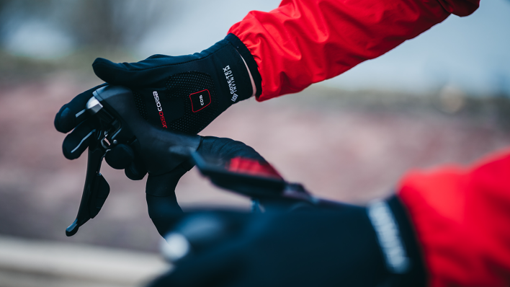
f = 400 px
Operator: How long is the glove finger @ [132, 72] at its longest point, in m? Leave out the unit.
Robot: 0.070
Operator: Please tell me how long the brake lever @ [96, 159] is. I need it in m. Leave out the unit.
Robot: 0.139
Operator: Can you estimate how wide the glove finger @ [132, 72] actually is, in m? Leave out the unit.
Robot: 0.023
